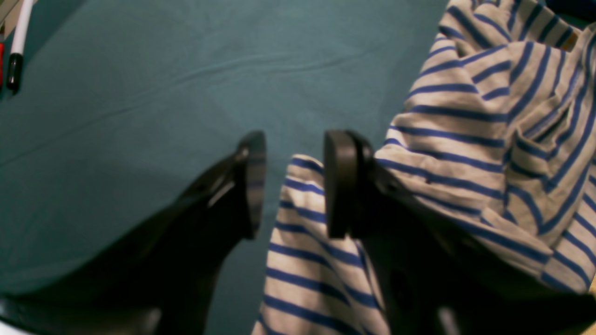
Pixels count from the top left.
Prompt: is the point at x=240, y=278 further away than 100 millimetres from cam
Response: yes

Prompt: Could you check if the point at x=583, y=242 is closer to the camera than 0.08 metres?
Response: no

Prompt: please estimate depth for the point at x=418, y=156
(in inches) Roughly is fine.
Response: About 7 inches.

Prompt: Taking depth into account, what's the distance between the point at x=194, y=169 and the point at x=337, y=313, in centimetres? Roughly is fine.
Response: That's roughly 16 centimetres.

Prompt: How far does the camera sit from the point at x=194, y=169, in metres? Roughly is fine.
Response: I'd estimate 0.22 metres.

